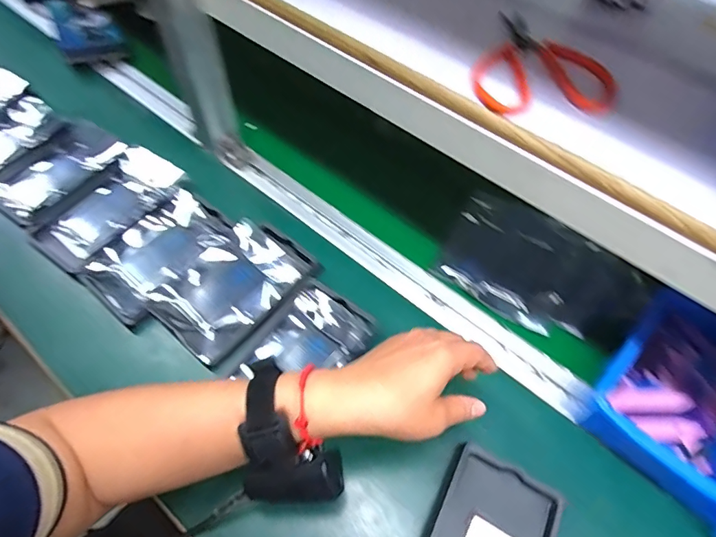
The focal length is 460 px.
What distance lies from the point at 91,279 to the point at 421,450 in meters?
0.385

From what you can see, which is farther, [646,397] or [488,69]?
[646,397]

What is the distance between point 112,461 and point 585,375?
0.424 metres

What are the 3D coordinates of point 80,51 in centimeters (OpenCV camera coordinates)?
(-40.4, -31.6, 66.9)

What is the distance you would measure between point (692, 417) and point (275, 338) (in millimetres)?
397

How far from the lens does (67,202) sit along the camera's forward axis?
54.4cm

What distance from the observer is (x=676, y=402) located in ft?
1.395

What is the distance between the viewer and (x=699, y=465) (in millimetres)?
406

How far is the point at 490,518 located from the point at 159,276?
1.308ft

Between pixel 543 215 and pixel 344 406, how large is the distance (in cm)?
36.2

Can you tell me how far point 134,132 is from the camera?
0.683 metres

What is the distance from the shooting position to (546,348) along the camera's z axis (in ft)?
1.576

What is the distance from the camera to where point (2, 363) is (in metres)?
1.077

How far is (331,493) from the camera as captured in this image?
334 mm

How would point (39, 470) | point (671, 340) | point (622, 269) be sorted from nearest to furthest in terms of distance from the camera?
point (39, 470), point (671, 340), point (622, 269)

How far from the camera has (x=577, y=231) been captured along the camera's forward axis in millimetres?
519

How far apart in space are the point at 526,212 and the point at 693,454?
0.287m

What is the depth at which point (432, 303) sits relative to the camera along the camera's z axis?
1.662 ft

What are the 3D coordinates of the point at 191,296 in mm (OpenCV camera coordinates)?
(-176, 29, 486)

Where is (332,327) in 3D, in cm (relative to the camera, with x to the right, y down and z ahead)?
(-2.6, 6.1, 47.1)

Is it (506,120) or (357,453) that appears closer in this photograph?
(506,120)

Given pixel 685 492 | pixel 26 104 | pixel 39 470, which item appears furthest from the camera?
pixel 26 104

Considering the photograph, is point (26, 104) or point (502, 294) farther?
point (26, 104)
